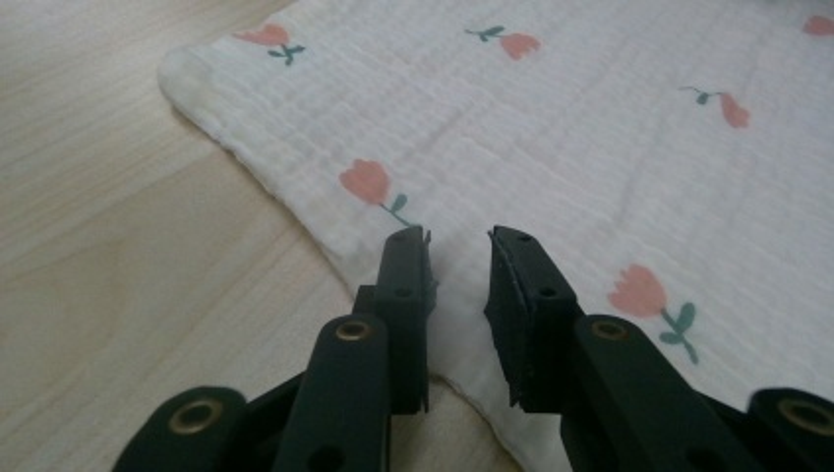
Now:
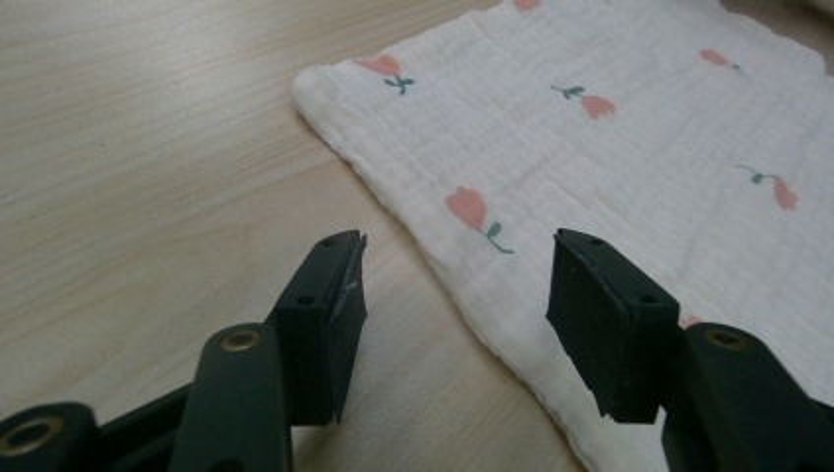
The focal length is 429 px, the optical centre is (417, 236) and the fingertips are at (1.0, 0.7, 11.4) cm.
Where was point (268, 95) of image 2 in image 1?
[138, 89]
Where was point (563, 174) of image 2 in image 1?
[480, 127]
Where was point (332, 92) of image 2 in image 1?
[205, 74]
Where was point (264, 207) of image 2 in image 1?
[136, 217]
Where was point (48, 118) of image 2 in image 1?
out of view
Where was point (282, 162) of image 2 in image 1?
[155, 162]
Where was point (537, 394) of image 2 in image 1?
[454, 385]
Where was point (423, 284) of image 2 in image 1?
[322, 277]
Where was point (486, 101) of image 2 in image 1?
[389, 58]
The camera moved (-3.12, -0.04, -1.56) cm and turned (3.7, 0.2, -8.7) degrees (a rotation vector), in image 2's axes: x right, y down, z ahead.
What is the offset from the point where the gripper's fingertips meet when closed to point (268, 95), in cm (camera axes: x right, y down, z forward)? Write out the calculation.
Same point in image 1: (138, 89)
Lens distortion: small
Without the rotation = (138, 89) rotated by (-3.7, -0.2, 8.7) degrees = (165, 80)
Parallax in x = 165 − 268 = -103 px
Pixels from centre = 165 − 417 = -252 px
Depth = (focal length × move right − pixels from centre × move ahead) / parallax = (429 × (-3.12) − (-252) × (-1.56)) / (-103) = (-1338.48 − 393.12) / (-103) = -1731.6 / (-103) = 16.8 cm
Right of the camera = (x − centre x) × depth / focal length = (268 − 417) × 16.8 / 429 = -5.8 cm
Down from the camera = (y − centre y) × depth / focal length = (95 − 236) × 16.8 / 429 = -5.5 cm
Offset = (right, down, depth) − fingertips = (-5.8, -5.5, 16.8) − (1.0, 0.7, 11.4) = (-6.8, -6.2, 5.4) cm
Between the fingers? no
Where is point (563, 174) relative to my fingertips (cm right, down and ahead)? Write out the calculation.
Same point in image 1: (480, 127)
Lens distortion: small
Without the rotation = (480, 127) rotated by (-3.7, -0.2, 8.7) degrees = (491, 166)
Parallax in x = 491 − 563 = -72 px
Pixels from centre = 491 − 417 = 74 px
Depth = (focal length × move right − pixels from centre × move ahead) / parallax = (429 × (-3.12) − 74 × (-1.56)) / (-72) = (-1338.48 − (-115.44)) / (-72) = -1223.04 / (-72) = 17.0 cm
Right of the camera = (x − centre x) × depth / focal length = (563 − 417) × 17.0 / 429 = 5.8 cm
Down from the camera = (y − centre y) × depth / focal length = (174 − 236) × 17.0 / 429 = -2.5 cm
Offset = (right, down, depth) − fingertips = (5.8, -2.5, 17.0) − (1.0, 0.7, 11.4) = (4.8, -3.2, 5.6) cm
Between the fingers? no
